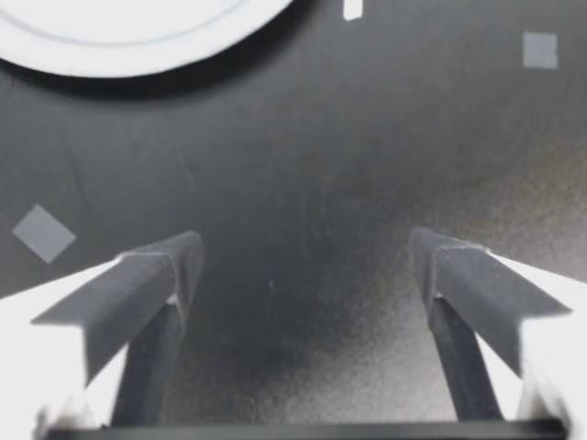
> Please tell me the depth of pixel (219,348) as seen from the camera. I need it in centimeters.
28.0 centimeters
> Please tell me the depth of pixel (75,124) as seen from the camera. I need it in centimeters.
30.5 centimeters
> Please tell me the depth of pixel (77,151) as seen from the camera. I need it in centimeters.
30.2 centimeters
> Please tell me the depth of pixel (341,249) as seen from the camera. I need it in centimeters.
29.1 centimeters
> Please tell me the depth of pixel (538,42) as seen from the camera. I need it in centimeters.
31.6 centimeters
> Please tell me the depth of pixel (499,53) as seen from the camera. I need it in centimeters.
31.4 centimeters
